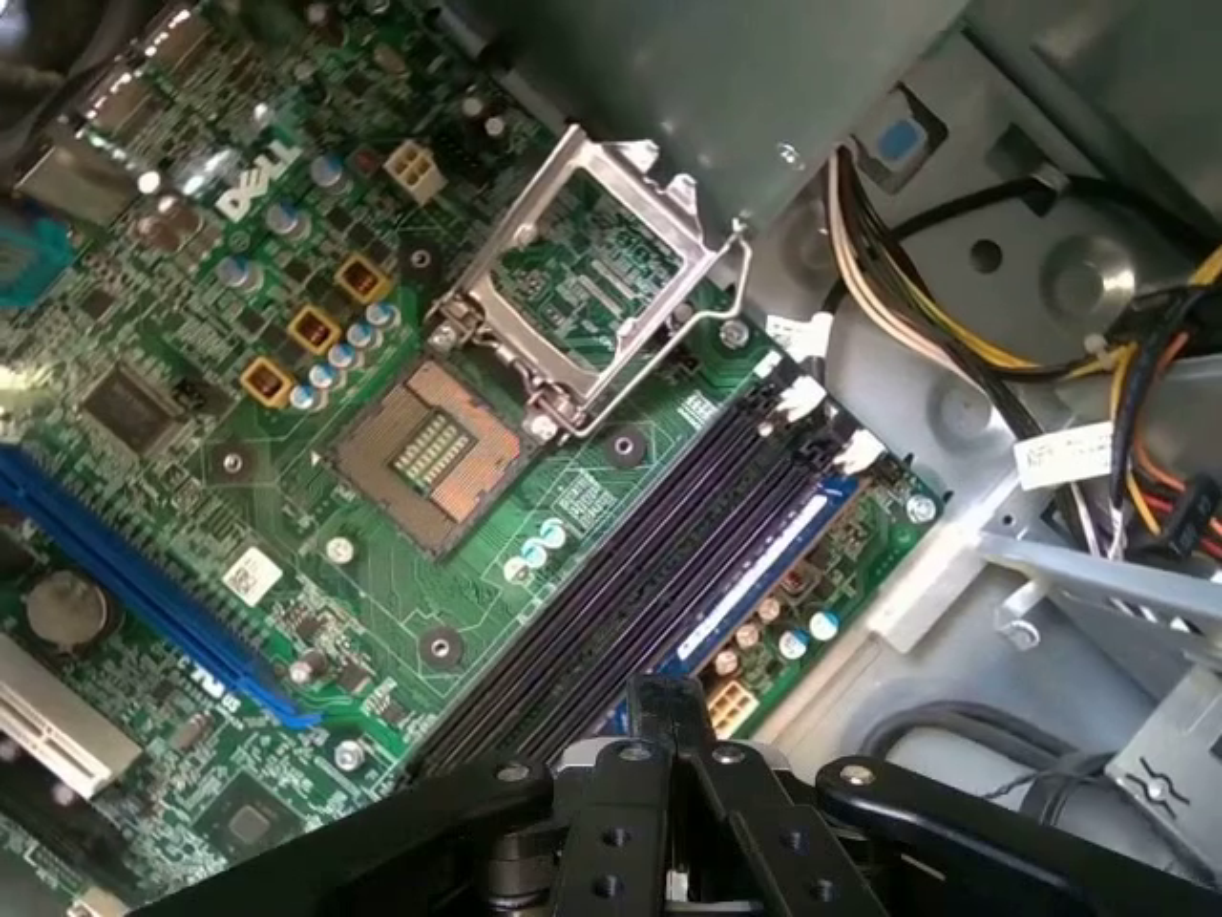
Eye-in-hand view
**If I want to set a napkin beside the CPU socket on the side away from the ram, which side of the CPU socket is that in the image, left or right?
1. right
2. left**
2

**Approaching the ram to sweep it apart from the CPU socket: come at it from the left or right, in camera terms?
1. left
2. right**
1

